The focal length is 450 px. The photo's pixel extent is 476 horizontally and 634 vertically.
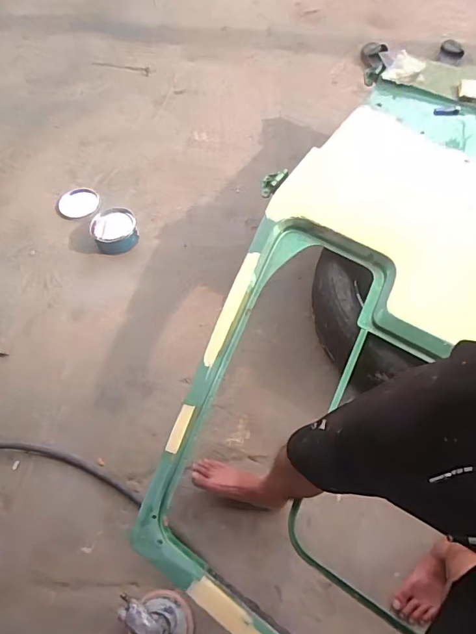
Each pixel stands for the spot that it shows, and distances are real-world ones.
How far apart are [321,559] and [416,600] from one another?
21.6 centimetres

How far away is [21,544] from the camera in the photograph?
3.564 feet

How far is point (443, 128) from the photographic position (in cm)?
145.3

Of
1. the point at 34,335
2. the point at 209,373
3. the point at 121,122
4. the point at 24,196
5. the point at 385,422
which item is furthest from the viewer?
the point at 121,122

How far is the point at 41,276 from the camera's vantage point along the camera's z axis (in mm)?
1492

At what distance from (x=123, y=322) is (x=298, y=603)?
89.6 cm

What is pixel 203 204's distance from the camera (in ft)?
5.367

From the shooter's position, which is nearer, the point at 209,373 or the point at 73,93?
the point at 209,373

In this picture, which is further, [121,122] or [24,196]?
[121,122]

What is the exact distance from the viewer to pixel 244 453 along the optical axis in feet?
3.866

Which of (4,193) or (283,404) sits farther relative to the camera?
(4,193)

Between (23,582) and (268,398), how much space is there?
73.8 cm

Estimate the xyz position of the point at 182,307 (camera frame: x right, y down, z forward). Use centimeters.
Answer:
(-17.4, -3.0, 140.5)

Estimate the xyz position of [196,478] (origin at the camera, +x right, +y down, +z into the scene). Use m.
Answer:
(-0.099, 0.387, 1.074)

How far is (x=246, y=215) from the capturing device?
1600 millimetres

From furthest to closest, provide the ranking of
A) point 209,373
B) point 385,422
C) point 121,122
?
point 121,122 → point 209,373 → point 385,422

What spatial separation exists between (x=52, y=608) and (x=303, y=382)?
82.5 centimetres

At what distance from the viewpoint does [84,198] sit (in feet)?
5.339

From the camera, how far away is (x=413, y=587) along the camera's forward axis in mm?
1001

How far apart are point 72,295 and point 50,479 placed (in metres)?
0.578

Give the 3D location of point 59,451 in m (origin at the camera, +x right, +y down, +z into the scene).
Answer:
(-0.483, 0.365, 1.213)

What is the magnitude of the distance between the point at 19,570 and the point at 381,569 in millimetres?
851

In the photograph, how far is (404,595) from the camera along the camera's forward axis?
3.283ft
